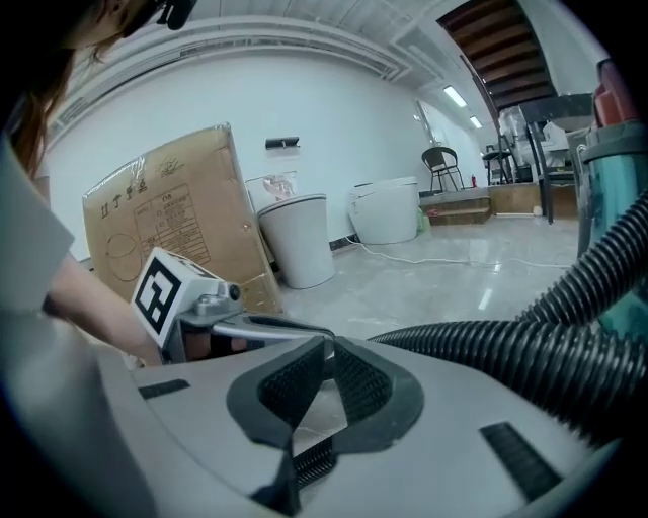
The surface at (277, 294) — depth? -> Approximately 418 millimetres.
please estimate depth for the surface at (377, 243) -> Its depth is about 1213 millimetres.
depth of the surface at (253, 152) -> Roughly 1033 millimetres from the viewpoint.
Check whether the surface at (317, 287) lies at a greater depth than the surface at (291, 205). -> yes
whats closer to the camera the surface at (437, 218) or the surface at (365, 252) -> The surface at (365, 252) sits closer.
